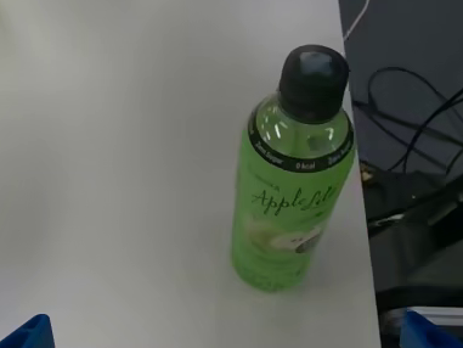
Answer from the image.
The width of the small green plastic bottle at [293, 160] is 6 centimetres.
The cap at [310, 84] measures 3 centimetres across.
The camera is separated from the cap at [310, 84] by 21 centimetres.
